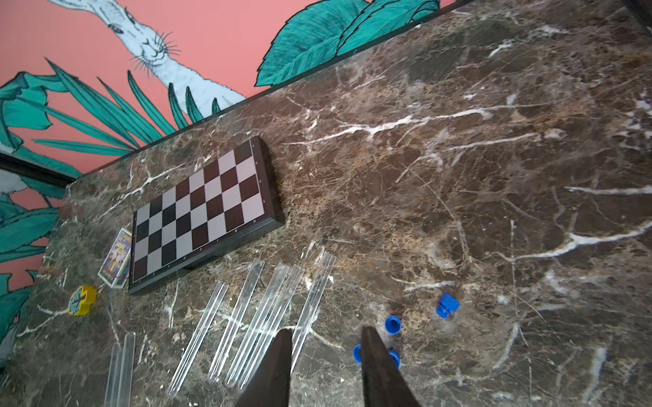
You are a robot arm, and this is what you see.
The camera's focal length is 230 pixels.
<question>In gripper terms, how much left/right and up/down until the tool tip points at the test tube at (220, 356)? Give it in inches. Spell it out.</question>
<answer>left five inches / down eight inches</answer>
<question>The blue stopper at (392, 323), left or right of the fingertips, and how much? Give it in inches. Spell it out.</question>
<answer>right three inches</answer>
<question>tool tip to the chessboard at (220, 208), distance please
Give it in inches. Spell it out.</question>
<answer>twelve inches</answer>
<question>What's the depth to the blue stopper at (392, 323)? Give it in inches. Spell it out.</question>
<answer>nine inches</answer>
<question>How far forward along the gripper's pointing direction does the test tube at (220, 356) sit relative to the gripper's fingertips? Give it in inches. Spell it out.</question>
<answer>five inches</answer>
